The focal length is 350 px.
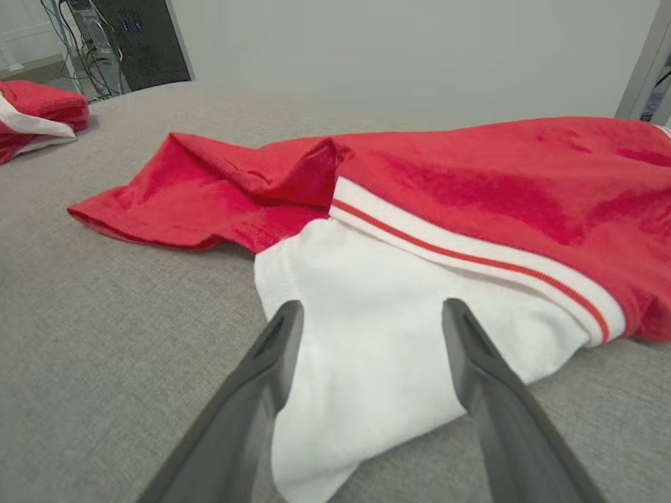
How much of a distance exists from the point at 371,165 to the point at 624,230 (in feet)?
0.45

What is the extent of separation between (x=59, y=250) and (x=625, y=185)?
32.4 cm

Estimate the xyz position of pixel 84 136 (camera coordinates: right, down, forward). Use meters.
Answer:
(-0.244, -0.112, 0.362)

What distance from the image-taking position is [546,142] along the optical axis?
0.25 metres

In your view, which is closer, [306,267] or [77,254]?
[306,267]

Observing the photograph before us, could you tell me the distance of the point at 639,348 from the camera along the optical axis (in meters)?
0.13

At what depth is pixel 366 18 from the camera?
0.61 metres

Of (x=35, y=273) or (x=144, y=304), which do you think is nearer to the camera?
(x=144, y=304)

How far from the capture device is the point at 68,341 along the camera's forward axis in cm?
16.6

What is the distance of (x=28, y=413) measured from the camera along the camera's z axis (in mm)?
143

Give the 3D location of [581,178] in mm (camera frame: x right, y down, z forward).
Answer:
(125, -38, 167)

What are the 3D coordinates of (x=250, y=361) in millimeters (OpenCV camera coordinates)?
(-20, 26, 82)

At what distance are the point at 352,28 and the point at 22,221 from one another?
0.59 meters

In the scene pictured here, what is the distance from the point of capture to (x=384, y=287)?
0.474 feet

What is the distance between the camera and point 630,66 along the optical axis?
43.4cm

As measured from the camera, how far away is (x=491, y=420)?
66 millimetres

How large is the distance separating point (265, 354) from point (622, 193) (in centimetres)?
19.7

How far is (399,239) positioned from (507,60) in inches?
20.17

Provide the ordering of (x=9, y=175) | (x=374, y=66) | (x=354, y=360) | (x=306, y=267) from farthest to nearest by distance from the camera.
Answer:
(x=374, y=66)
(x=9, y=175)
(x=306, y=267)
(x=354, y=360)

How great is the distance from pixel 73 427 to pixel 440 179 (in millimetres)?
189

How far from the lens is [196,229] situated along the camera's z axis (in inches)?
8.08

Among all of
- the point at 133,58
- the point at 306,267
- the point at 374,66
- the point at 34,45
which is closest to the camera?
the point at 306,267

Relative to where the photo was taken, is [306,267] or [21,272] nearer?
[306,267]
